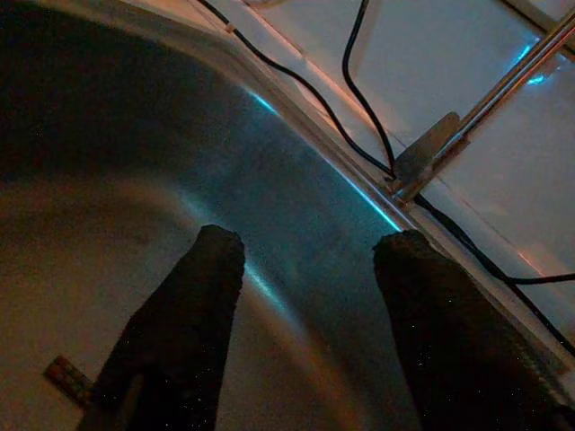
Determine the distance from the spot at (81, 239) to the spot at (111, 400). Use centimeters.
32.3 centimeters
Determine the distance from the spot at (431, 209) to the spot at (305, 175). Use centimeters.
14.8 centimeters
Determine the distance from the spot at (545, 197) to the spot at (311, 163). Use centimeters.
23.5 centimeters
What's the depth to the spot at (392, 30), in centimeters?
39.0 centimeters
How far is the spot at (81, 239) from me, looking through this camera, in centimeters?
33.5 centimeters
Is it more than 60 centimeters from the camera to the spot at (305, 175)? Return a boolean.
false
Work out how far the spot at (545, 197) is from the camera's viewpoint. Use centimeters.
35.8 centimeters
